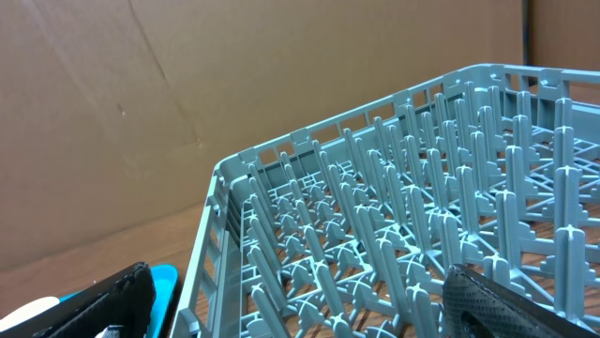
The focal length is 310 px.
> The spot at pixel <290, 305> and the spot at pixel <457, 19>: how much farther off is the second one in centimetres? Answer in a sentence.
The spot at pixel <457, 19> is farther from the camera than the spot at pixel <290, 305> by 24.6cm.
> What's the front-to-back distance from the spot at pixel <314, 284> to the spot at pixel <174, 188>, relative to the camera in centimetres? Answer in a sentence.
Along the optical axis, the spot at pixel <174, 188> is offset behind the spot at pixel <314, 284> by 29.0cm.
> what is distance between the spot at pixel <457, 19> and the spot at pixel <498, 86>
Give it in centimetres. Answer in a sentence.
In the real scene, the spot at pixel <457, 19> and the spot at pixel <498, 86> are separated by 18.3cm, point to point.
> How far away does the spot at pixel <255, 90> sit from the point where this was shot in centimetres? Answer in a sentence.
The estimated depth of the spot at pixel <255, 90> from the camera is 56.8cm.
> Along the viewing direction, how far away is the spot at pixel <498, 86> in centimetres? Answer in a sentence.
Relative to the camera, the spot at pixel <498, 86> sits at a depth of 46.3cm.
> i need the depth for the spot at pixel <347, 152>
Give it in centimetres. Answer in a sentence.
The camera is separated from the spot at pixel <347, 152> by 53.6cm.
